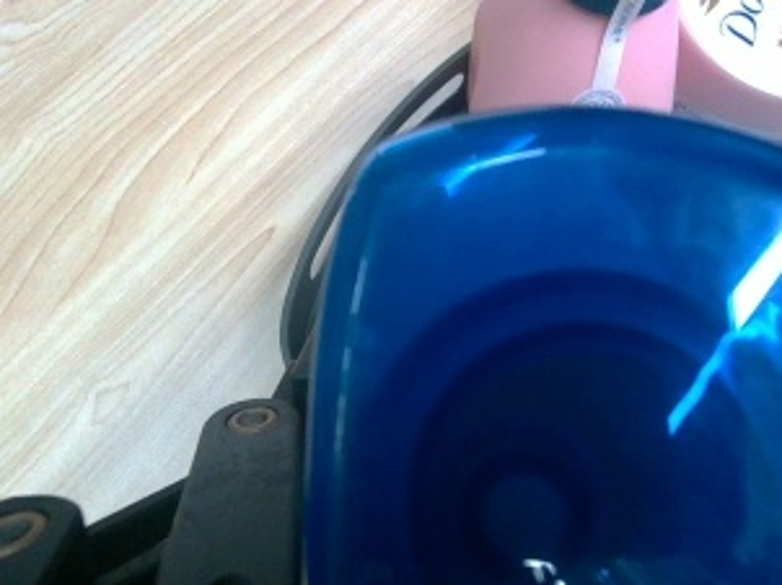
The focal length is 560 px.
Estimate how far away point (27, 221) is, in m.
0.256
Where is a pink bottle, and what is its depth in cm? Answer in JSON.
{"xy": [539, 37], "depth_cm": 16.5}
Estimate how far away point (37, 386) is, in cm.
24.0
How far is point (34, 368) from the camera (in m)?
0.241
